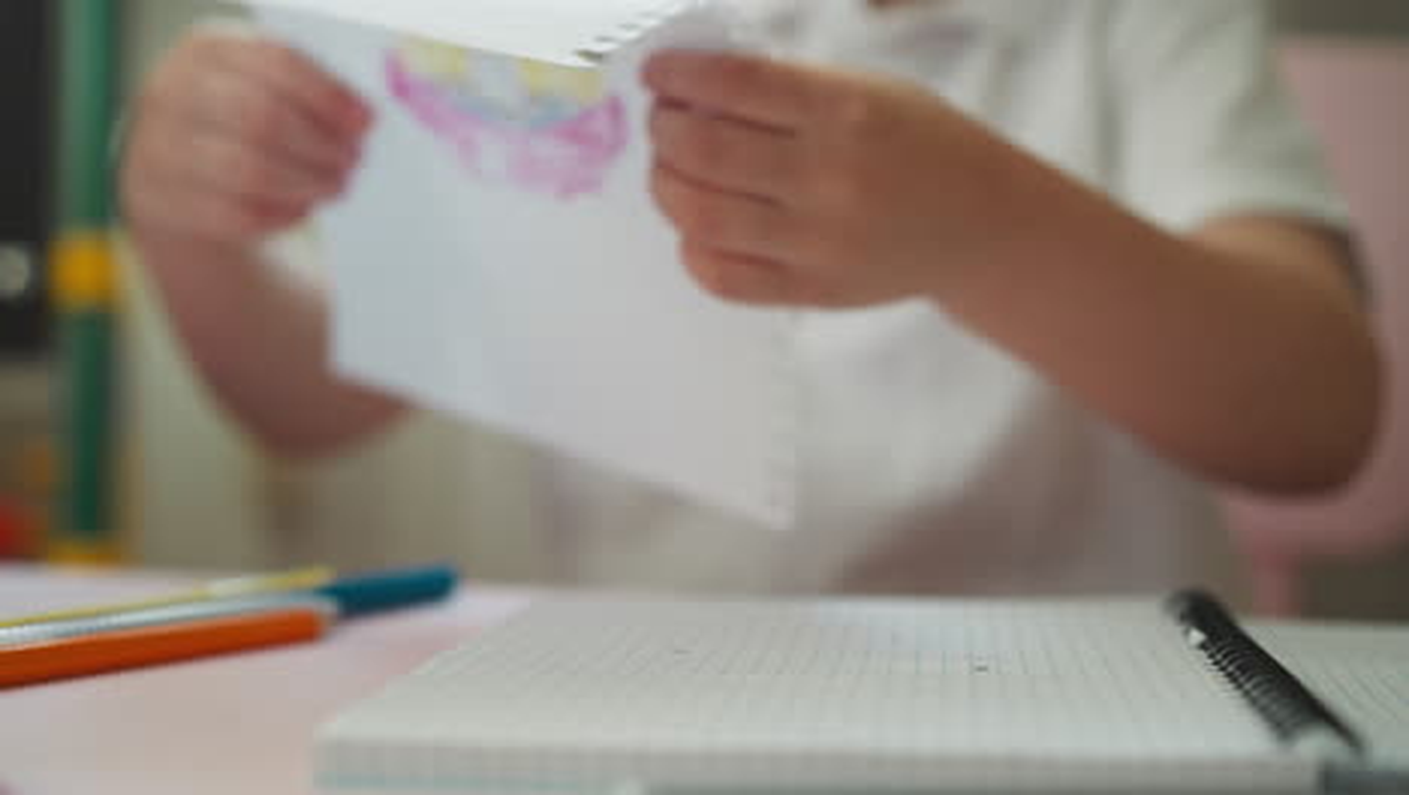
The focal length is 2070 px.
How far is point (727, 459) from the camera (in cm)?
74.1
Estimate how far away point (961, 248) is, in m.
0.691
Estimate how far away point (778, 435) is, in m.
0.726
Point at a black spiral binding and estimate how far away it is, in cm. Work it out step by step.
Position in the image: (1256, 673)
Edge pixels: (1172, 597), (1362, 754)
Apparent size = sqrt((1362 - 1172)**2 + (754 - 597)**2) = 246 px
Physical size ~ 6.5 cm
Depth = focal length * physical size / apparent size = 2070 * 6.5 / 246 = 54.7 cm
